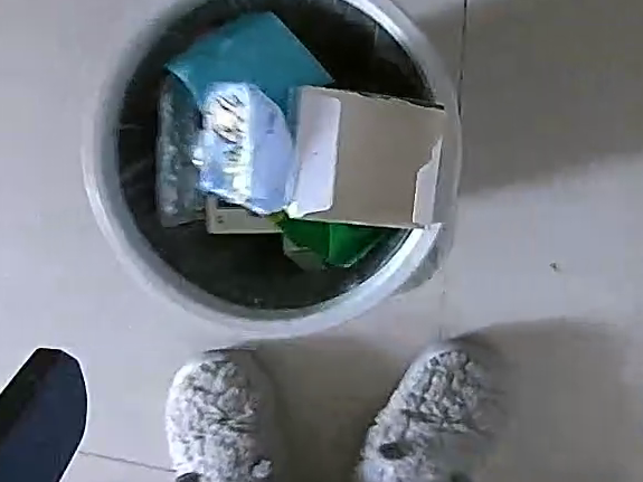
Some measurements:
straight-line distance the box near (x=370, y=156) to the bin near (x=124, y=234) - 19 centimeters
the bin depth estimate - 45 centimeters
the box real width - 9 centimeters
the box depth from viewpoint - 39 centimeters
